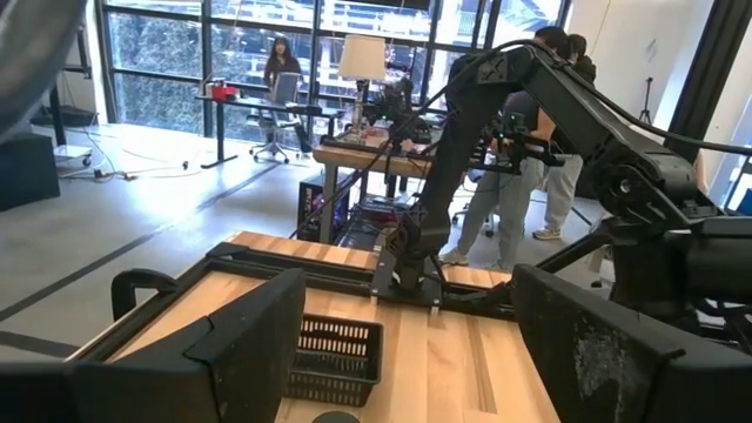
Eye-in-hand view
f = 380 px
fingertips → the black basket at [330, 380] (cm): 36
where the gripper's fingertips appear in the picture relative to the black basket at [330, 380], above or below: above
